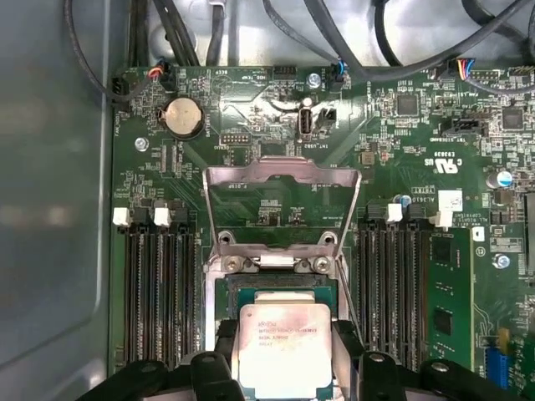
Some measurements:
How much jaw opening does the coin battery require?
1. 51 mm 2. 11 mm 3. 24 mm 4. 111 mm
Answer: 3
How far into the scene is the cpu cover, counting from the camera?
1. 123 mm 2. 73 mm 3. 44 mm
Answer: 1
Guess how far the coin battery is from the lens.
1. 85 mm 2. 257 mm 3. 123 mm 4. 178 mm
Answer: 4
